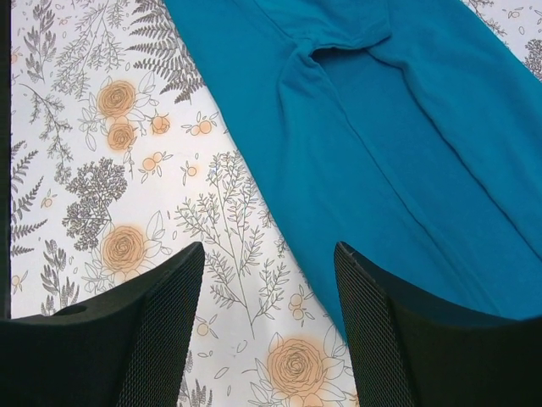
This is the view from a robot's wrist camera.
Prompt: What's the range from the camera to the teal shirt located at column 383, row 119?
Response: 274 mm

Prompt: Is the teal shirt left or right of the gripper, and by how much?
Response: right by 93 mm

